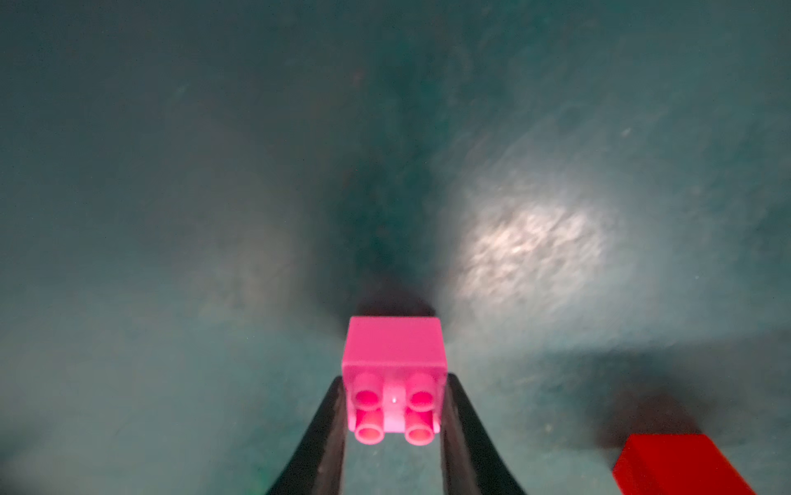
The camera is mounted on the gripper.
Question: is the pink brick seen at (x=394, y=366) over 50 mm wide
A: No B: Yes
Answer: A

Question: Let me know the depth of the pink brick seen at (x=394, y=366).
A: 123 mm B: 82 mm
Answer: B

